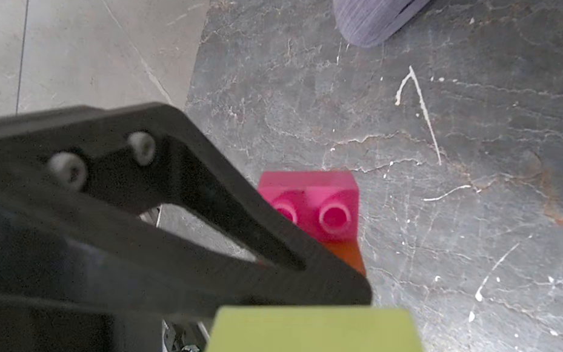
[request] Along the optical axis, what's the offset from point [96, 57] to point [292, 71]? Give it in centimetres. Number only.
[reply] -20.0
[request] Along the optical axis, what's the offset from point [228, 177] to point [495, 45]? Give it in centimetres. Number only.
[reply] 13.1
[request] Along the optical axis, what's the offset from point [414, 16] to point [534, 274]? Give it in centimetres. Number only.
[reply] -8.3
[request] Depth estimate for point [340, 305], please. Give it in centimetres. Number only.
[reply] 8.0
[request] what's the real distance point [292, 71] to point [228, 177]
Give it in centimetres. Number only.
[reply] 30.3
